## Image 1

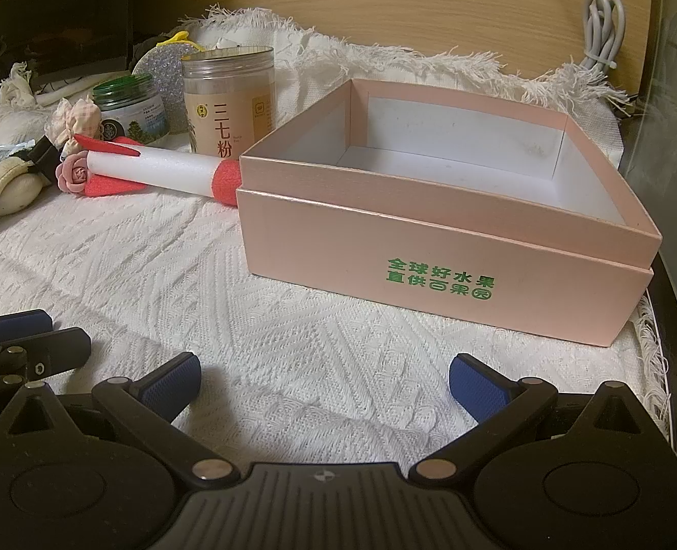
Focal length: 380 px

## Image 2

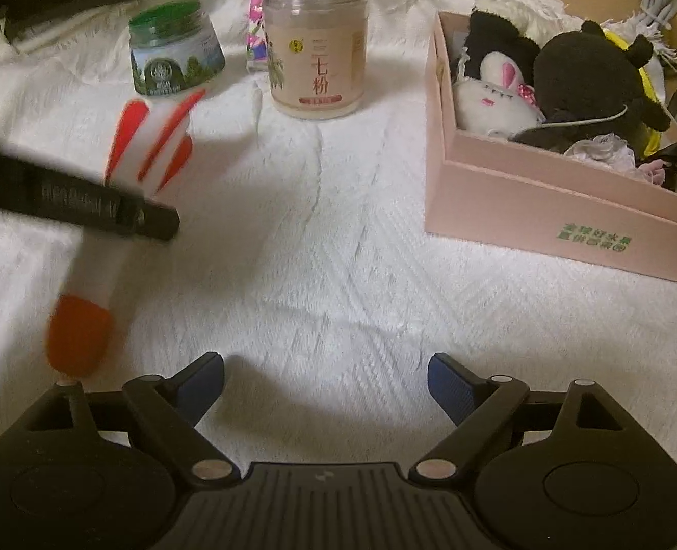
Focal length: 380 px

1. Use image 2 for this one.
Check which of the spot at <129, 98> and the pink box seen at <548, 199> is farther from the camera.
the spot at <129, 98>
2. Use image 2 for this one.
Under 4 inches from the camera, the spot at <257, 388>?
no
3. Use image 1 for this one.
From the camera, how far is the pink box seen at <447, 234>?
5.7 inches
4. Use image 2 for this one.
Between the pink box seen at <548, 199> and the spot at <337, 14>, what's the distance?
6.8 inches
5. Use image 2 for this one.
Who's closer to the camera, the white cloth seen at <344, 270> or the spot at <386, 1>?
the white cloth seen at <344, 270>
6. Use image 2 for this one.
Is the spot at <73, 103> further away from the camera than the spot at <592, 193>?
yes
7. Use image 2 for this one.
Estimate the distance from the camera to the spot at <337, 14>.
8.1 inches
